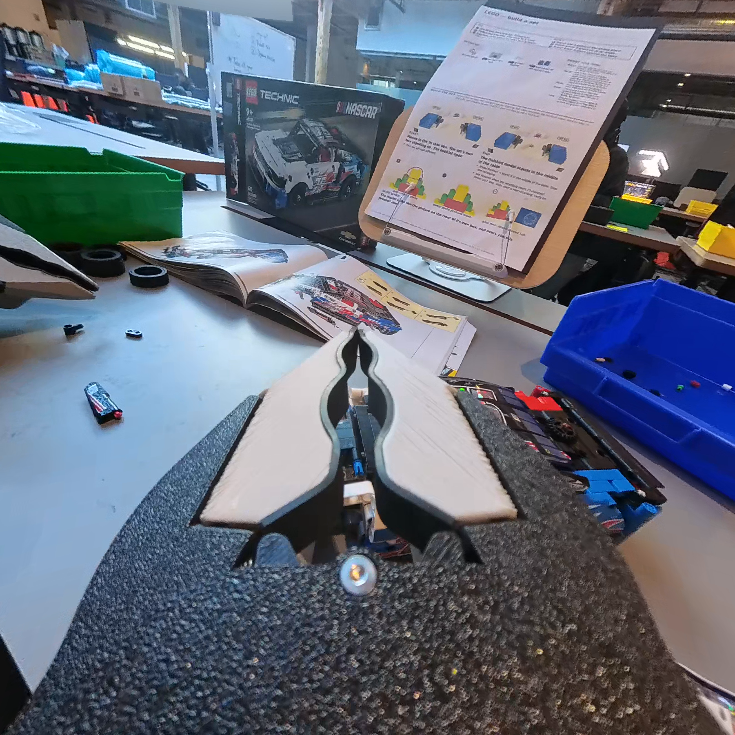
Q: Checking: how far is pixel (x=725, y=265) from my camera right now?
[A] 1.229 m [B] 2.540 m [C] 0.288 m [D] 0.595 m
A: A
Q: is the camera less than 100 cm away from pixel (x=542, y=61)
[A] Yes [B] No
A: A
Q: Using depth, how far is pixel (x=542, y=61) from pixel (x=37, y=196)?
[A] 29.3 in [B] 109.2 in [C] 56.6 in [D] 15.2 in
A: A
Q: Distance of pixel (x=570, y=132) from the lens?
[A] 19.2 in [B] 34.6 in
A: A
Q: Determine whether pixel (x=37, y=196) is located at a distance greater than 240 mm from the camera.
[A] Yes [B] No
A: A
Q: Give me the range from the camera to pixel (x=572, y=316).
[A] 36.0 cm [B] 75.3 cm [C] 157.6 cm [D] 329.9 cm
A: A
